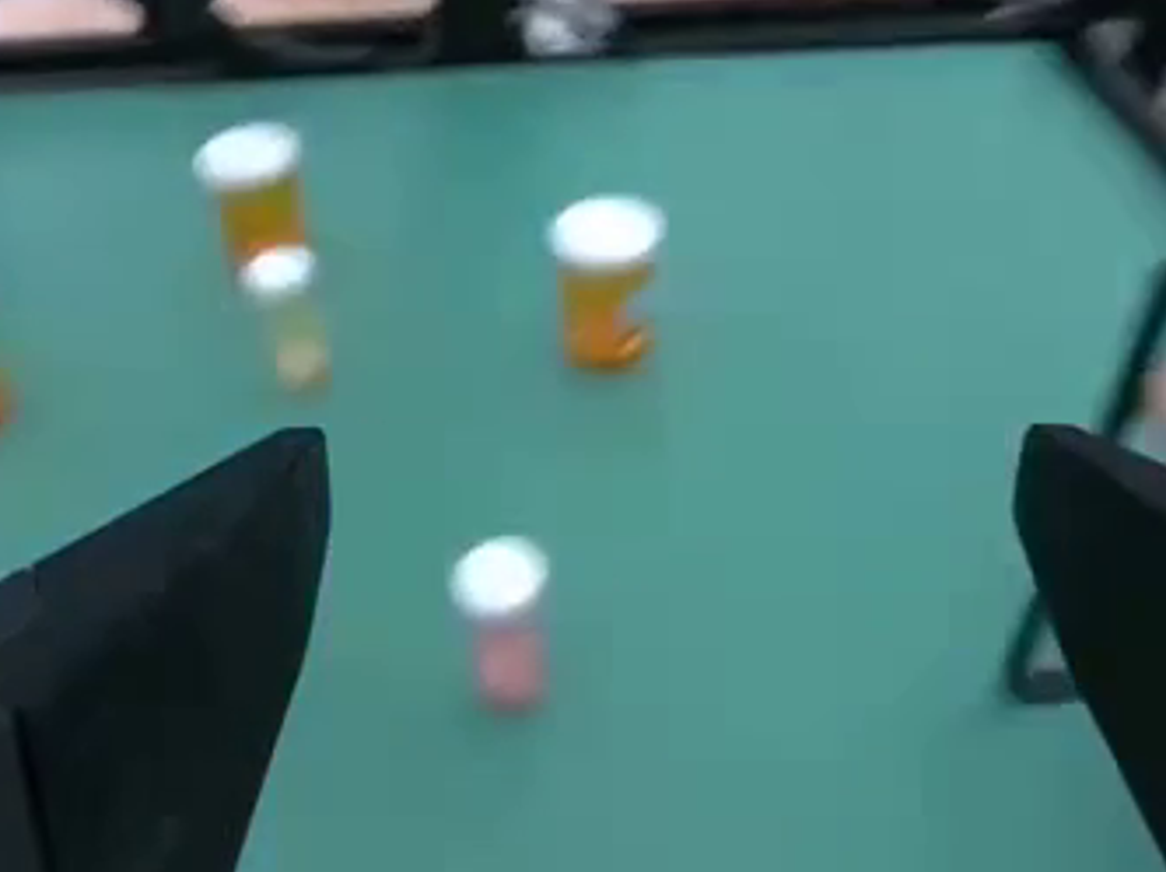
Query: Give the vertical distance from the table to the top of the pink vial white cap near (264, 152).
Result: It reaches 6.0 centimeters.
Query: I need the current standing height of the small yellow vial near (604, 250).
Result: I'd say 6.3 centimeters.
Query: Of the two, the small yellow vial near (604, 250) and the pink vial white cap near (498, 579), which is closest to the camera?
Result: Looks like the pink vial white cap.
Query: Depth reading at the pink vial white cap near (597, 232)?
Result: Roughly 47.3 centimeters.
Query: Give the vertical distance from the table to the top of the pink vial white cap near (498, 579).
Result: Its top is 6.2 centimeters up.
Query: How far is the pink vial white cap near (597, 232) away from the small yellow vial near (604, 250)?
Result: My estimate is 1.1 centimeters.
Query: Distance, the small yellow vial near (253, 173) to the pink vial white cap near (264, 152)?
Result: About 1.5 centimeters, straight-line.
